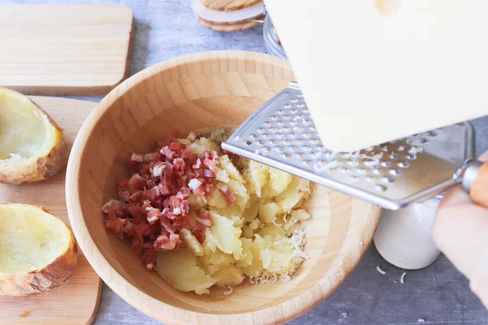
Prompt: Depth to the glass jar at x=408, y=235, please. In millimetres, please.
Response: Close to 422 millimetres.

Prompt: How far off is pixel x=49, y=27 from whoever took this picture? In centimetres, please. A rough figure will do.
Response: I'd say 60 centimetres.

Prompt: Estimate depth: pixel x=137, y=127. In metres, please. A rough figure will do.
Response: It's 0.47 metres away.

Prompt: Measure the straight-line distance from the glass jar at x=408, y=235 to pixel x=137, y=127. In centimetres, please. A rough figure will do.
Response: Around 26 centimetres.

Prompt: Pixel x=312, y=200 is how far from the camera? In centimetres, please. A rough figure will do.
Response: Depth: 46 centimetres.

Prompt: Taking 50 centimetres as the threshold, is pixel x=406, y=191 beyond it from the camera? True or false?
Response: False

